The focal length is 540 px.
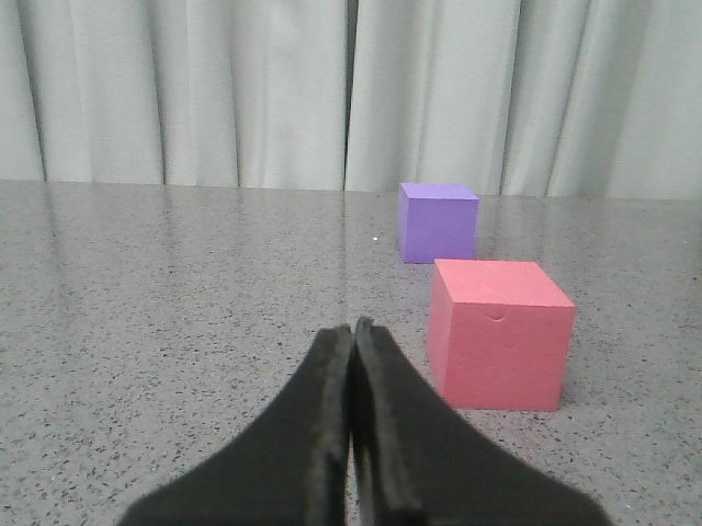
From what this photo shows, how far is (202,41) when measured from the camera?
26.21 inches

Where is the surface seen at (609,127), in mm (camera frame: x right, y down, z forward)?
(341, -147, 718)

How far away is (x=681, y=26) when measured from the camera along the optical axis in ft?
2.220

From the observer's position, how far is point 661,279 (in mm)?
457

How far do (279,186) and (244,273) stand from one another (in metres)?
0.308

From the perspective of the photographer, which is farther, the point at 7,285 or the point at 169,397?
the point at 7,285

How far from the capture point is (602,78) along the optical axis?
688 millimetres

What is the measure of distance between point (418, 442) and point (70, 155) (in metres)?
0.757

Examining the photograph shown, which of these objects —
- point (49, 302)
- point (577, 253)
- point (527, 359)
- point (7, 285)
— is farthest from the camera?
point (577, 253)

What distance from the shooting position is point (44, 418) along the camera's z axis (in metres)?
0.259

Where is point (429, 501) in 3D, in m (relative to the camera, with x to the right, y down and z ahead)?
(0.008, 0.029, 0.059)

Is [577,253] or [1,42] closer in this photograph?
[577,253]

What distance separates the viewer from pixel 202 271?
1.443ft

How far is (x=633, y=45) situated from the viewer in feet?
2.248

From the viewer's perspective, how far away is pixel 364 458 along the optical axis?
0.090m

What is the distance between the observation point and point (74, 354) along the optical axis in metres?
0.314

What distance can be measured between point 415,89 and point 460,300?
1.649 feet

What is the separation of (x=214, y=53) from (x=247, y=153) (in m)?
0.130

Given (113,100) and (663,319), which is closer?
(663,319)

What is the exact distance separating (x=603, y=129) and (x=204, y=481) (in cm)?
76.2

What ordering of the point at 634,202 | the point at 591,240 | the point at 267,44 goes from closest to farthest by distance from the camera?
the point at 591,240, the point at 267,44, the point at 634,202

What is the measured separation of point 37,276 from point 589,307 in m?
0.420

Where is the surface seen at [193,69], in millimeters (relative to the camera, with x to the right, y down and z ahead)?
(-198, -211, 675)
